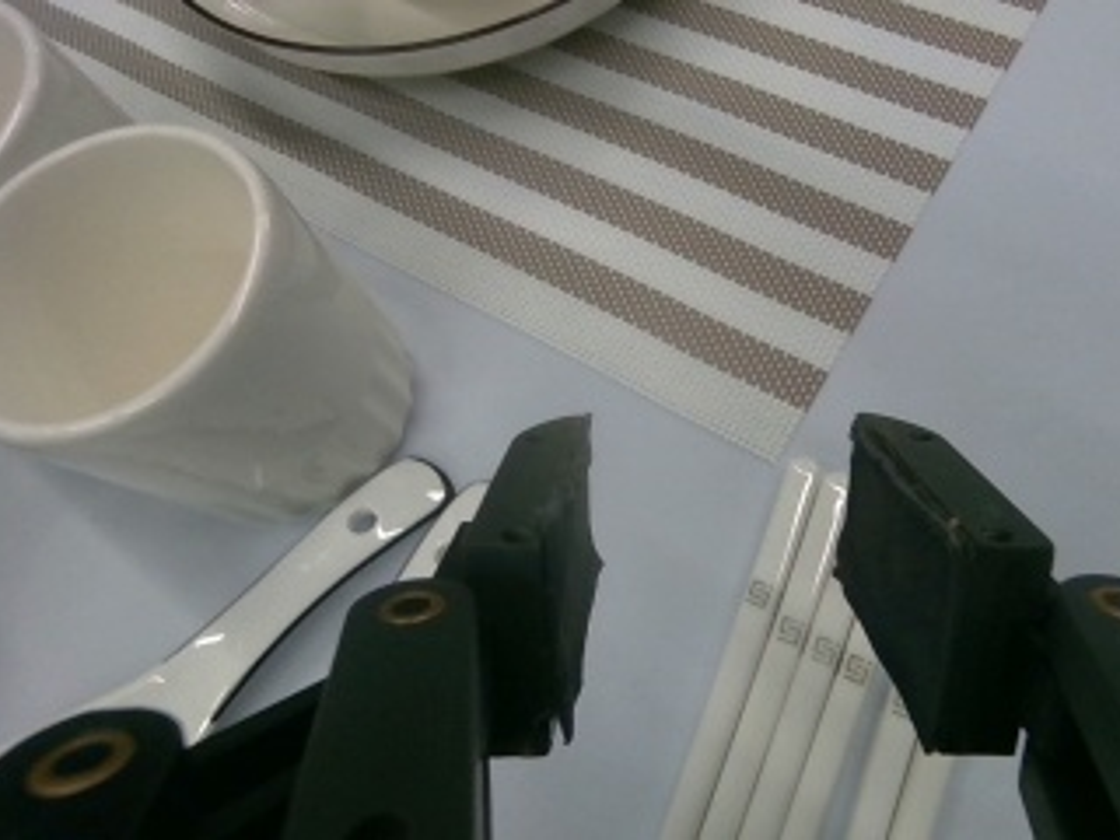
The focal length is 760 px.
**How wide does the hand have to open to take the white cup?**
5.6 centimeters

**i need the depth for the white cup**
16.1 centimeters

